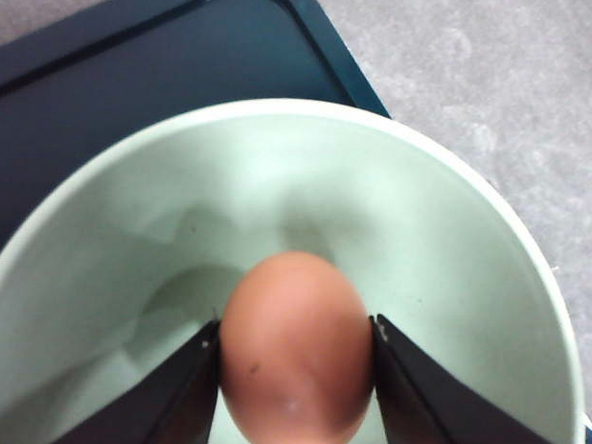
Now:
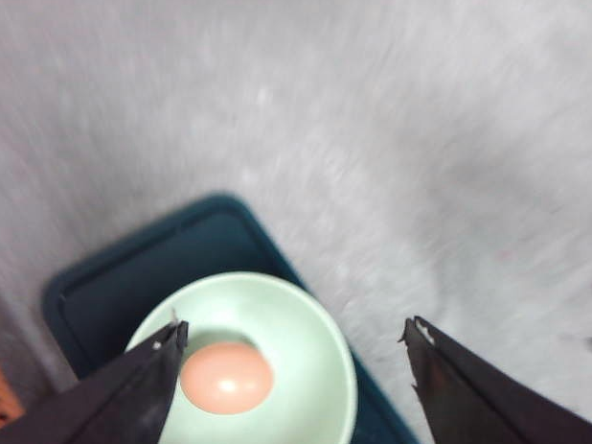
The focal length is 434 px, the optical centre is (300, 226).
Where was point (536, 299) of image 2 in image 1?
out of view
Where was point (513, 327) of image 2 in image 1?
out of view
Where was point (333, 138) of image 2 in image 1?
out of view
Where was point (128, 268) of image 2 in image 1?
[41, 99]
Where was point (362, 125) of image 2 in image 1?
out of view
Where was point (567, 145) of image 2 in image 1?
out of view
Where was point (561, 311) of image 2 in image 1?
out of view
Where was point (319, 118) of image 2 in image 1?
out of view
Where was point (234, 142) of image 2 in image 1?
out of view
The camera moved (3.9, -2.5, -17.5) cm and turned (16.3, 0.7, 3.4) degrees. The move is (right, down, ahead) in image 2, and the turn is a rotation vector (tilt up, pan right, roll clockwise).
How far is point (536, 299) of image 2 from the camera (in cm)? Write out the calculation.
In image 1: out of view, so can't triangulate
Estimated depth ≈ 39.2 cm
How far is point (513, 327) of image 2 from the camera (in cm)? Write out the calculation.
In image 1: out of view, so can't triangulate
Estimated depth ≈ 37.5 cm
